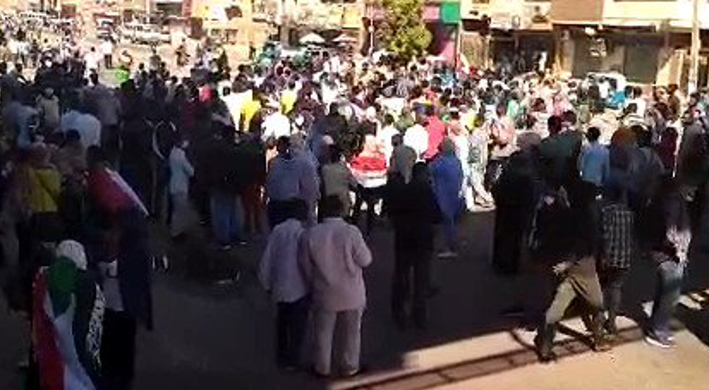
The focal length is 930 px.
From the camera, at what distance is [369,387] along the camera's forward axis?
22.3 feet

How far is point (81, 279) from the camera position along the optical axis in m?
4.81

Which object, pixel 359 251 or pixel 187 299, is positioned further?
pixel 187 299

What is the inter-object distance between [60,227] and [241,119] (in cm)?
748

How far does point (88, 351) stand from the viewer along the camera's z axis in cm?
489

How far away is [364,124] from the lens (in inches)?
488

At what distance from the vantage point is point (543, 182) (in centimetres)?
969

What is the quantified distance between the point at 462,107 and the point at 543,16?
1212 inches

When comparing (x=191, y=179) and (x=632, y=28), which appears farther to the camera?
(x=632, y=28)

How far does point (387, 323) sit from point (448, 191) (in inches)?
82.3

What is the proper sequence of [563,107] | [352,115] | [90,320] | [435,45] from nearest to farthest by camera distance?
[90,320] → [352,115] → [563,107] → [435,45]

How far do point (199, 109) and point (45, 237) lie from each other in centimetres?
664

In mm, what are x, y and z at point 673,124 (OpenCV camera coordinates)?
(4832, -1063, 13889)

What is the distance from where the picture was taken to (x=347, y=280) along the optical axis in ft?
21.6

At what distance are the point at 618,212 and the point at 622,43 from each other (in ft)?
115

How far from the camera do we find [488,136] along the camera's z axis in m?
13.8

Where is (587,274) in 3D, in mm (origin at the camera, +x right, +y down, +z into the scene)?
(1819, 615, 7222)

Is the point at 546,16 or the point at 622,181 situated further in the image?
the point at 546,16

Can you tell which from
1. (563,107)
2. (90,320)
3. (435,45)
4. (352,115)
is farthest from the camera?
(435,45)

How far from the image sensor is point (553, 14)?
43297 millimetres

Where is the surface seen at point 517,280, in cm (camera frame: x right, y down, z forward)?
(171, 90, 977)

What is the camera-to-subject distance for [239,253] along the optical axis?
10.2 meters

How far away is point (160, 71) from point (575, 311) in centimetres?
1236
